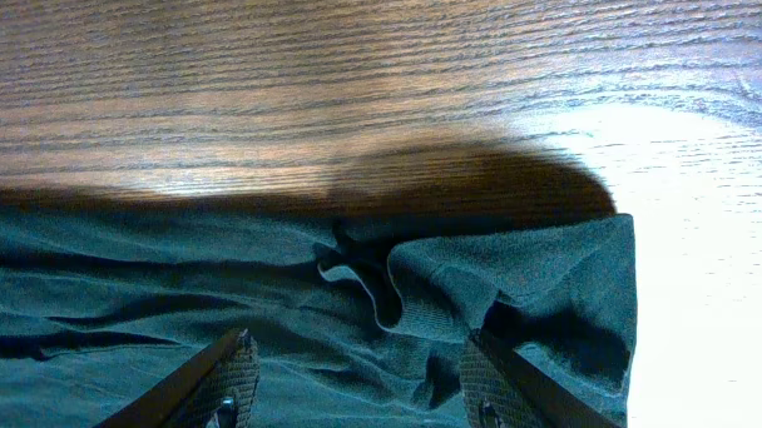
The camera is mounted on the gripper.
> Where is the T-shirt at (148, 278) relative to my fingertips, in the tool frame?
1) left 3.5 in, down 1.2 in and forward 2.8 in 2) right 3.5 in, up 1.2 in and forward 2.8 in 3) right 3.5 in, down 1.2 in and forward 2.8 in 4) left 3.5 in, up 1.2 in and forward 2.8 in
1
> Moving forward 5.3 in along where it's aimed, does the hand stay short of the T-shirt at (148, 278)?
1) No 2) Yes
1
